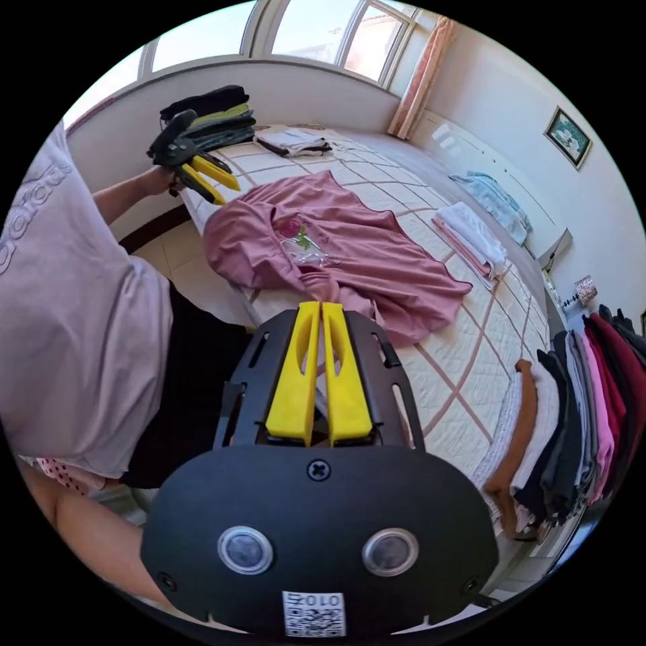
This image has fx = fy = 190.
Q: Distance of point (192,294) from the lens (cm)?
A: 116 centimetres.
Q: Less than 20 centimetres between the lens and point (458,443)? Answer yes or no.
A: No.
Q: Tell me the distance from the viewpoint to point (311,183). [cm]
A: 56 centimetres.
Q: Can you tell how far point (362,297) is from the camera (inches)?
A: 16 inches.
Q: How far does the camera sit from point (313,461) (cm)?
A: 5 centimetres.
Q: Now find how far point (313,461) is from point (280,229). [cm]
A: 51 centimetres.
